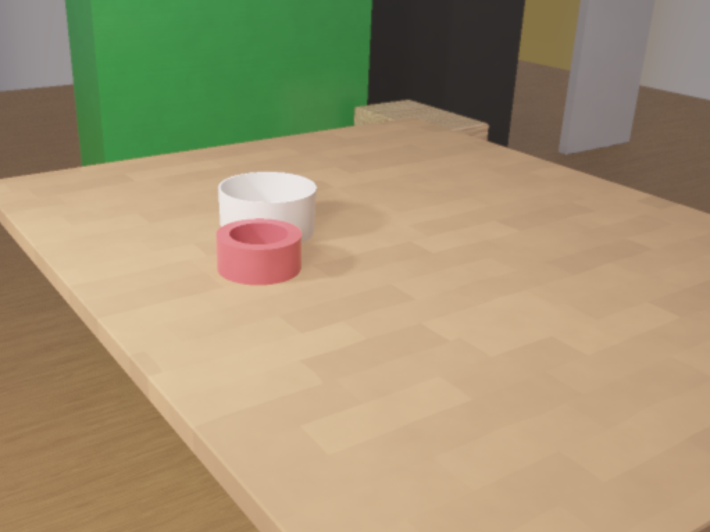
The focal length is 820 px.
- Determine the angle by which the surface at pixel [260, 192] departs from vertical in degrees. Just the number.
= 1
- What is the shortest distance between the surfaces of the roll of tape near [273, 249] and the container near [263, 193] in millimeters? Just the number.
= 10
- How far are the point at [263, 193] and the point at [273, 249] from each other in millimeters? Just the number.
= 251
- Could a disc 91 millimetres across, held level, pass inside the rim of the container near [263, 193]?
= yes
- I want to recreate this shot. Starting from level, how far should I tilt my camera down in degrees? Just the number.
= 24
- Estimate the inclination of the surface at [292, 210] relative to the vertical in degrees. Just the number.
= 1
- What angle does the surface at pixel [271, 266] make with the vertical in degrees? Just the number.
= 0
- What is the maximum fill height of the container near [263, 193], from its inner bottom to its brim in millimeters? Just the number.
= 64
